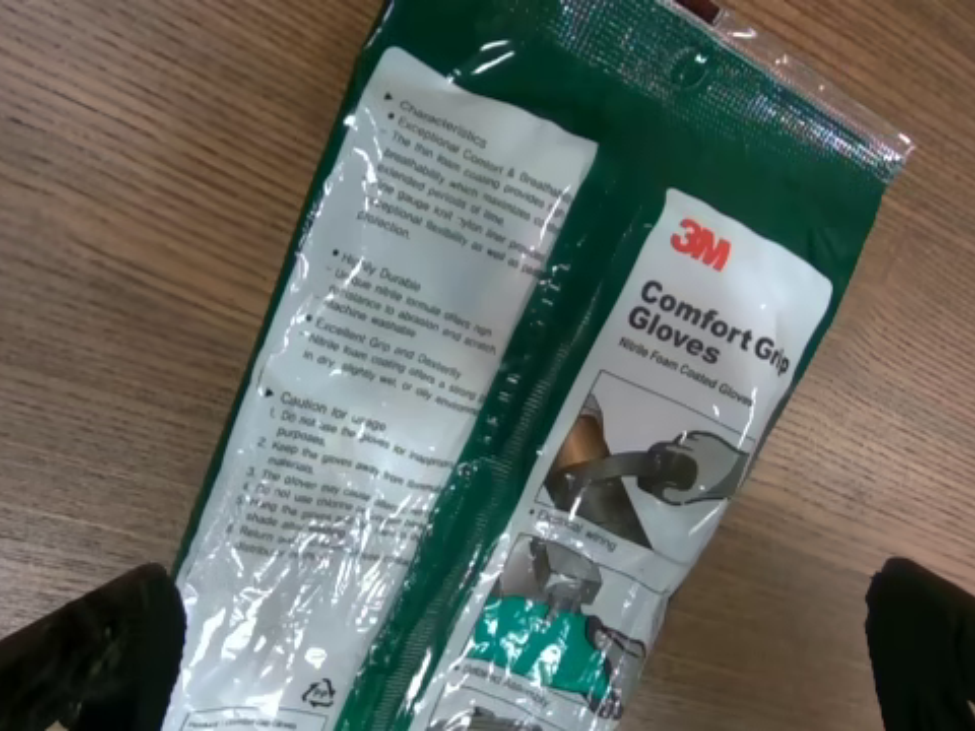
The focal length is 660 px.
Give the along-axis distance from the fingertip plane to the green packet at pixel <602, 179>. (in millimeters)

85

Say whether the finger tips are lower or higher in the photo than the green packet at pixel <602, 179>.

lower

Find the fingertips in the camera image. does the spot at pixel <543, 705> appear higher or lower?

lower

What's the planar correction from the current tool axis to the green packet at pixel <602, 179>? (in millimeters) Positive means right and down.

18, -44

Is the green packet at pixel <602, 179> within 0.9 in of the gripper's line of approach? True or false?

false

